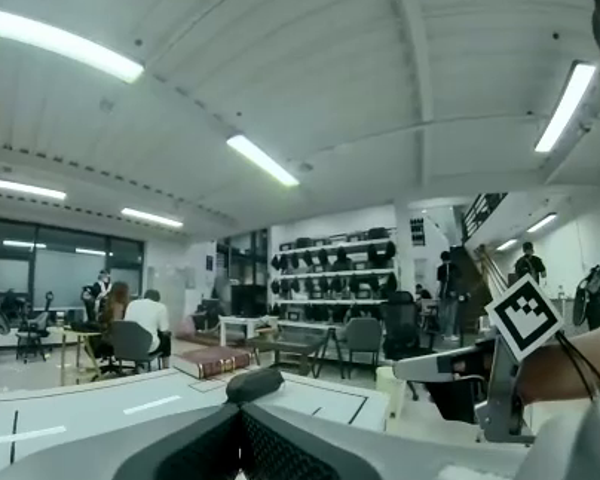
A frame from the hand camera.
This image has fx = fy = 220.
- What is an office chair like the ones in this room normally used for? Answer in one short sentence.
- It is used for sitting on, usually while working at a desk or table.
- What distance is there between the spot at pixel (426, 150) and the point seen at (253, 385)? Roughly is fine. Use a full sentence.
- The spot at pixel (426, 150) and the point seen at (253, 385) are 3.2 metres apart.
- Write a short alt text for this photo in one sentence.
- A wide-angle view from a gripper above a white table in a busy workshop with people and stocked shelves in the background.
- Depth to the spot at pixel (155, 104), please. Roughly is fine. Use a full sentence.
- In this image, the depth of the spot at pixel (155, 104) is roughly 1.8 metres.
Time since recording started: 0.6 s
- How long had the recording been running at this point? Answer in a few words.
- 0.6 seconds
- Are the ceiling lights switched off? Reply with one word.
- No
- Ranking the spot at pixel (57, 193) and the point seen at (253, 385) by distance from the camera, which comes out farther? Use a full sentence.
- In terms of distance to the camera, between the spot at pixel (57, 193) and the point seen at (253, 385) the larger belongs to the spot at pixel (57, 193).
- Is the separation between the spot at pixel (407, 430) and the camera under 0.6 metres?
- no
